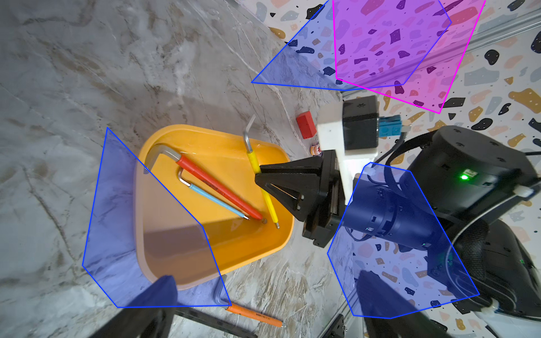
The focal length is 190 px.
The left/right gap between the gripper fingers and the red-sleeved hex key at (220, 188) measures 7.1 centimeters left.
